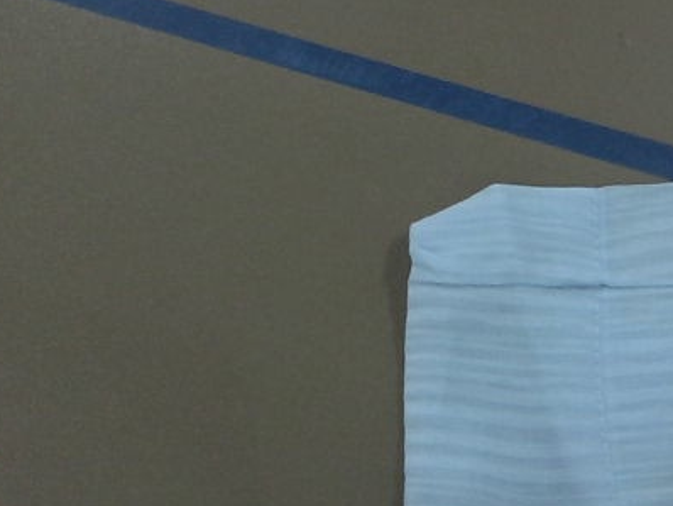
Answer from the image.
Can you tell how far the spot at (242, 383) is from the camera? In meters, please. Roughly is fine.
roughly 0.20 m
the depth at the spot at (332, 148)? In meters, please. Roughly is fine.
roughly 0.21 m
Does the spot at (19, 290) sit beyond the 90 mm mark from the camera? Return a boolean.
true
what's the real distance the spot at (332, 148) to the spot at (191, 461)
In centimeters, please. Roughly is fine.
roughly 9 cm
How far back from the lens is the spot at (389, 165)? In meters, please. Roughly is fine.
roughly 0.21 m
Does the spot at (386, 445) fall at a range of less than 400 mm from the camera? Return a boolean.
true
